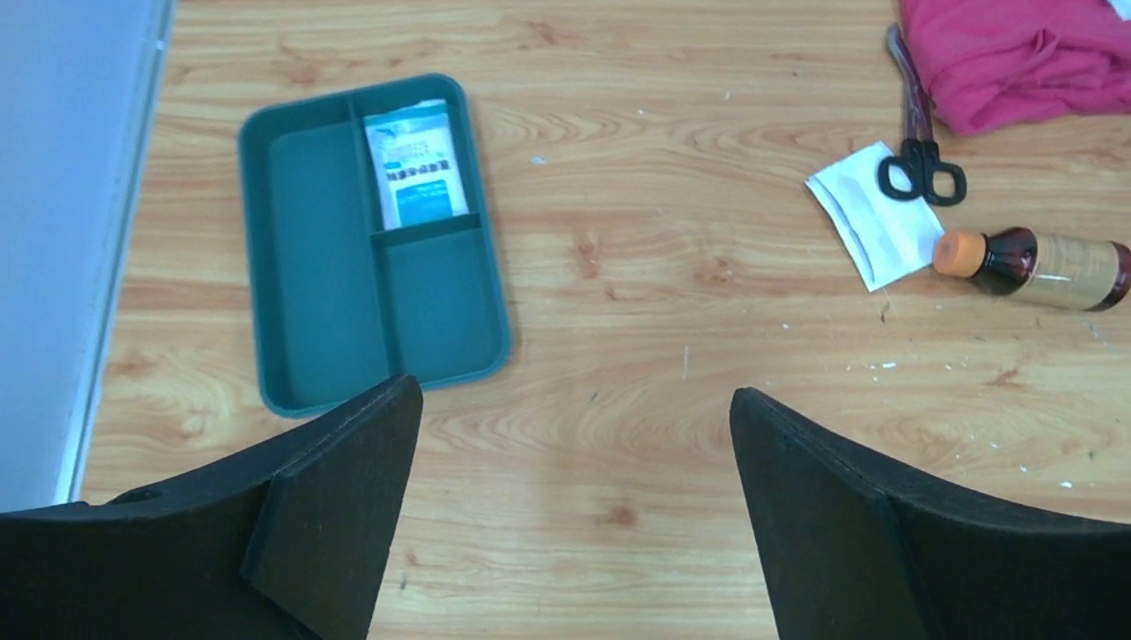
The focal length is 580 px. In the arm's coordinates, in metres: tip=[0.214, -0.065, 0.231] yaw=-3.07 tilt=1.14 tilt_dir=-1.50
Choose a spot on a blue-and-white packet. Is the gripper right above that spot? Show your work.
Blue-and-white packet: pixel (420, 167)
Going straight down, the gripper lands at: (581, 449)
Offset right in the image ≈ -0.116 m
Offset up in the image ≈ 0.192 m
Image right, in the arm's axes = (cos(yaw), sin(yaw)) = (cos(-3.07), sin(-3.07)) = (-0.997, -0.072)
Image up, in the arm's axes = (-sin(yaw), cos(yaw)) = (0.072, -0.997)
Move = offset right × image right + offset up × image up = -0.116 × (-0.997, -0.072) + 0.192 × (0.072, -0.997) = (0.129, -0.183) m
Goal = tip + move = (0.214, -0.065) + (0.129, -0.183) = (0.343, -0.248) m
Distance to move = √(0.129² + (-0.183)²) = 0.224 m
Lined up (within 0.02 m)? 0.224 ≥ 0.02, so no
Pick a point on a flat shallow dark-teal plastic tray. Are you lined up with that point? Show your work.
Flat shallow dark-teal plastic tray: pixel (307, 267)
Going straight down, the gripper lands at: (581, 449)
Offset right in the image ≈ -0.189 m
Offset up in the image ≈ 0.119 m
Image right, in the arm's axes = (cos(yaw), sin(yaw)) = (cos(-3.07), sin(-3.07)) = (-0.997, -0.072)
Image up, in the arm's axes = (-sin(yaw), cos(yaw)) = (0.072, -0.997)
Move = offset right × image right + offset up × image up = -0.189 × (-0.997, -0.072) + 0.119 × (0.072, -0.997) = (0.197, -0.105) m
Goal = tip + move = (0.214, -0.065) + (0.197, -0.105) = (0.411, -0.170) m
Distance to move = √(0.197² + (-0.105)²) = 0.223 m
Lined up (within 0.02 m)? 0.223 ≥ 0.02, so no
